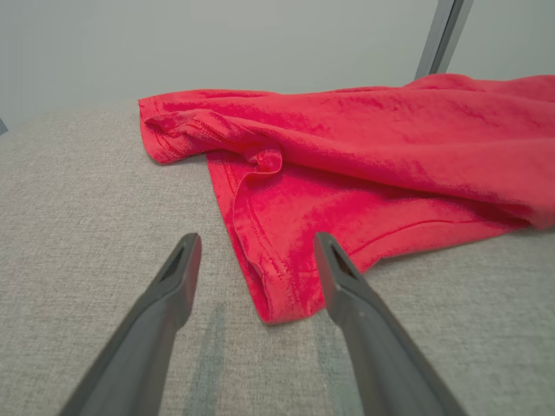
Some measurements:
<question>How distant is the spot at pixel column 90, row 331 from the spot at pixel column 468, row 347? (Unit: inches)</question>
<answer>6.8 inches</answer>
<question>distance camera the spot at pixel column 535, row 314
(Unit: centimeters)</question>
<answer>13.2 centimeters</answer>
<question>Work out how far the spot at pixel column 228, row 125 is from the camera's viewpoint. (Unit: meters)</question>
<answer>0.207 meters</answer>
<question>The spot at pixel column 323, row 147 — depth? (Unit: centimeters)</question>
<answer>18.3 centimeters</answer>
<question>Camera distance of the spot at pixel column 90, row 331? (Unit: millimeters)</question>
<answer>127 millimeters</answer>
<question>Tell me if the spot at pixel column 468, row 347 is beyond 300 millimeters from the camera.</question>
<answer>No</answer>
